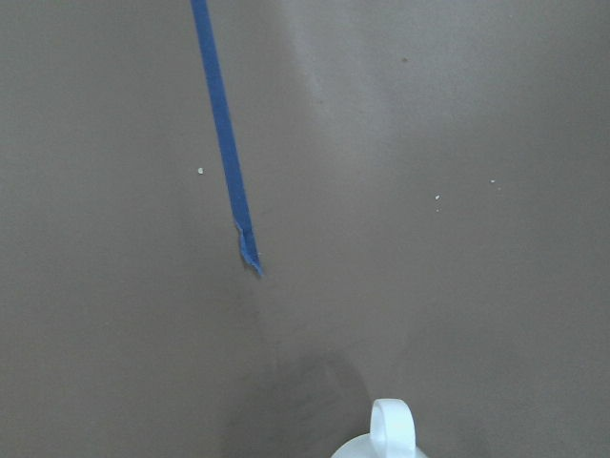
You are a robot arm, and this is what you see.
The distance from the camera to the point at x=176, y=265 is 25.8 cm.
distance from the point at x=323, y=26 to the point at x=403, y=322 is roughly 19.1 cm
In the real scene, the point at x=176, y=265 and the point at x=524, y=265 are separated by 20.6 cm, point to point.
